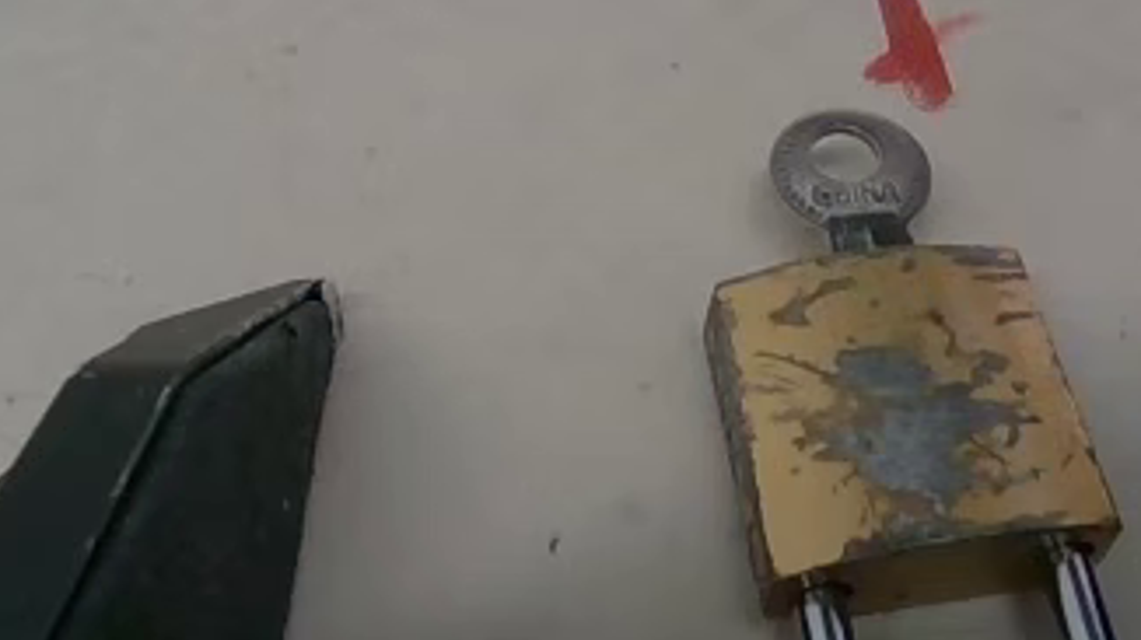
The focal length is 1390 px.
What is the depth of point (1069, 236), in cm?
11.0
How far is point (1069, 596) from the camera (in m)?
0.09
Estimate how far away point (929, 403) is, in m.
0.09
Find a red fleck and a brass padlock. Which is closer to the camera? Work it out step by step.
Red fleck: pixel (911, 64), depth ≈ 12.2 cm
Brass padlock: pixel (911, 452), depth ≈ 9.1 cm
Compare the depths: 9.1 < 12.2
Closer: brass padlock
